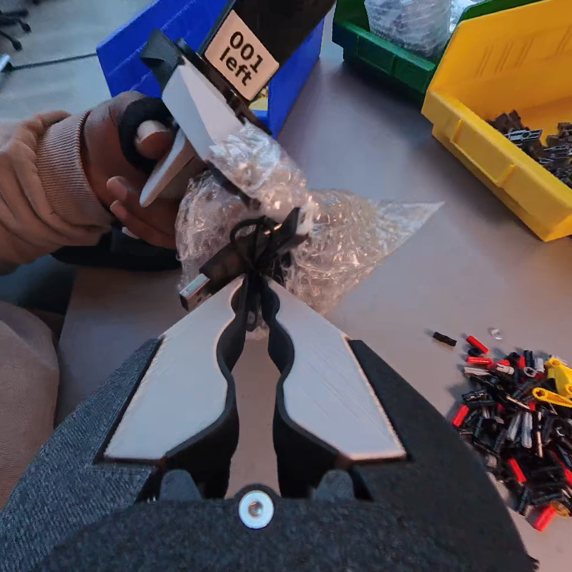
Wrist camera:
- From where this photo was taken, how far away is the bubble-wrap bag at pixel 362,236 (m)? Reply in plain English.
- In this image, the depth of the bubble-wrap bag at pixel 362,236 is roughly 0.153 m.
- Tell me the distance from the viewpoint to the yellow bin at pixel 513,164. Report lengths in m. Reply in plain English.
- The yellow bin at pixel 513,164 is at a depth of 0.293 m.
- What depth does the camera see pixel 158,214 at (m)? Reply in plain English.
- By my estimate, pixel 158,214 is 0.185 m from the camera.
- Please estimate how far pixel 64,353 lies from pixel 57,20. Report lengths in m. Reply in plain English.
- Measured in 3D, the distance from pixel 64,353 to pixel 57,20 is 4.118 m.
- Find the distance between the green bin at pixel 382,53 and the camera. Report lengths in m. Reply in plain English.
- In camera coordinates, the green bin at pixel 382,53 has a depth of 0.438 m.
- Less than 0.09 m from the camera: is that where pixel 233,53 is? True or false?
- false
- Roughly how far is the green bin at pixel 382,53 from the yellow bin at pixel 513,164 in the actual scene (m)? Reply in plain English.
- The direct distance between the green bin at pixel 382,53 and the yellow bin at pixel 513,164 works out to 0.255 m.
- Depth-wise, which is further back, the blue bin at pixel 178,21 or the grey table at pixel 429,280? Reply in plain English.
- Of the blue bin at pixel 178,21 and the grey table at pixel 429,280, the one with the larger depth is the blue bin.
